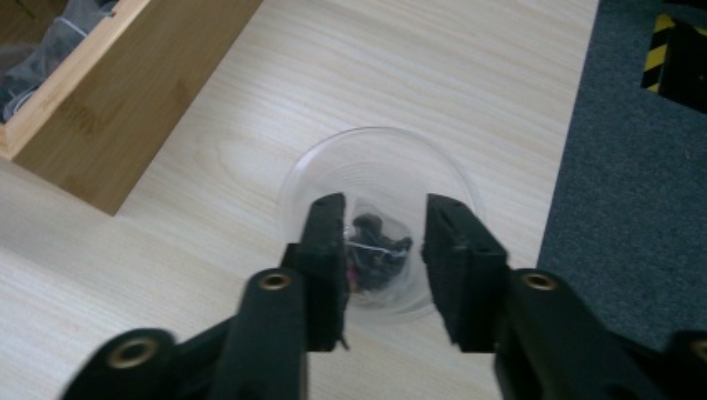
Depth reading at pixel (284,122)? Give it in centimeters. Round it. 24 cm
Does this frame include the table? Yes
